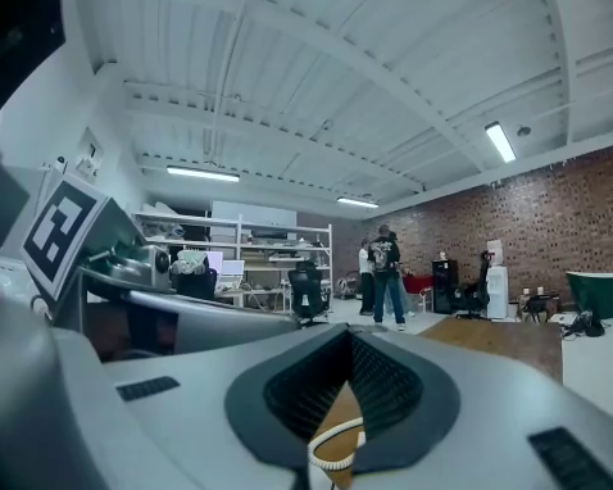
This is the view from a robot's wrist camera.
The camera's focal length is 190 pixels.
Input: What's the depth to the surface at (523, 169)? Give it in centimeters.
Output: 182.5 centimeters.
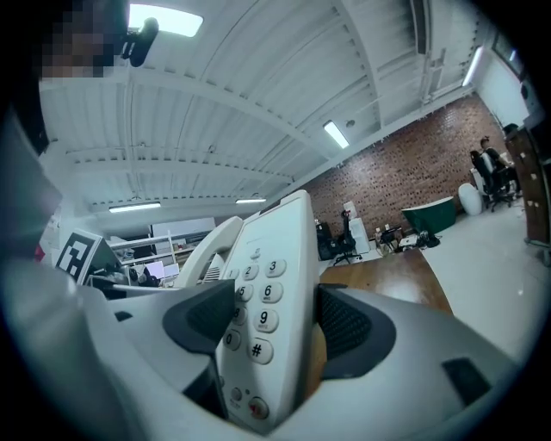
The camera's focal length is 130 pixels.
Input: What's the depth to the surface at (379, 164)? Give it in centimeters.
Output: 256.4 centimeters.
